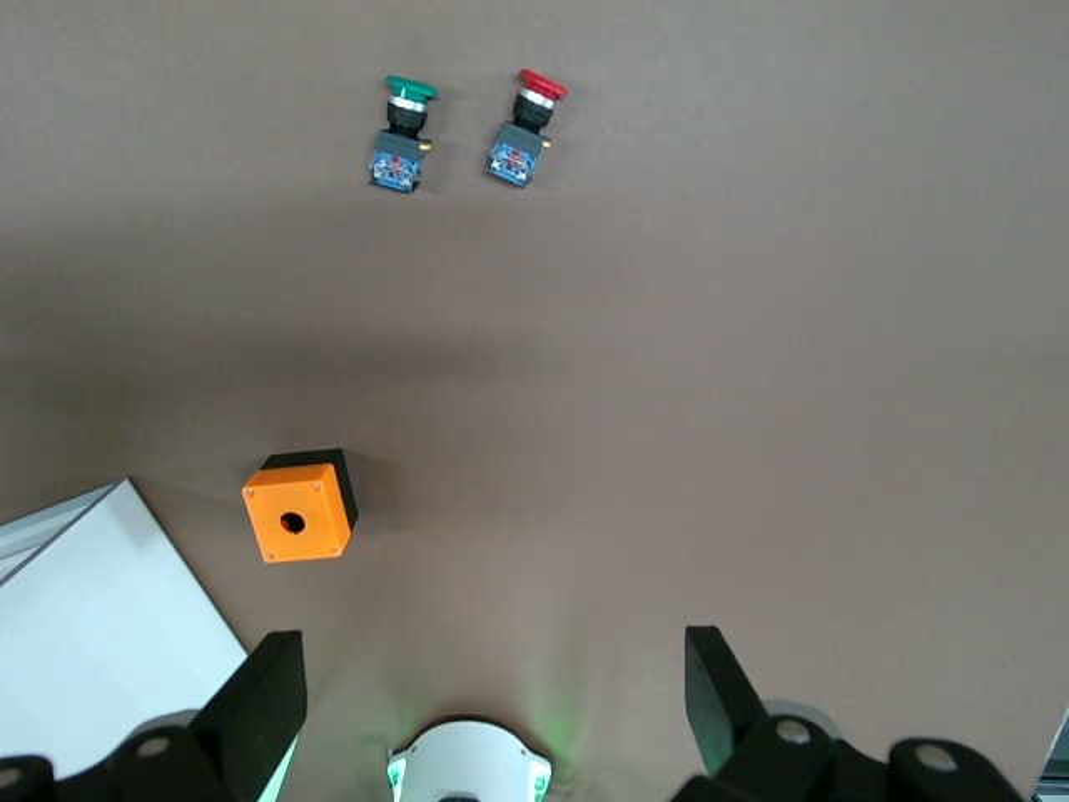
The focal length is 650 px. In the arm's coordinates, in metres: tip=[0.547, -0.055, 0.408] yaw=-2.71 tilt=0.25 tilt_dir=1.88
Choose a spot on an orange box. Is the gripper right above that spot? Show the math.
Orange box: at (294, 502)
Where the gripper would land: (535, 297)
Error right in the picture ≈ -0.208 m
Error up in the picture ≈ -0.163 m
Picture right, in the arm's axes = (cos(yaw), sin(yaw)) = (cos(-2.71), sin(-2.71)) = (-0.908, -0.418)
Picture up, in the arm's axes = (-sin(yaw), cos(yaw)) = (0.418, -0.908)
Move = error right × picture right + error up × picture up = -0.208 × (-0.908, -0.418) + (-0.163) × (0.418, -0.908) = (0.121, 0.235) m
Goal = tip + move = (0.547, -0.055) + (0.121, 0.235) = (0.668, 0.180) m
Distance to move = √(0.121² + 0.235²) = 0.264 m
Lined up (within 0.02 m)? 0.264 ≥ 0.02, so no
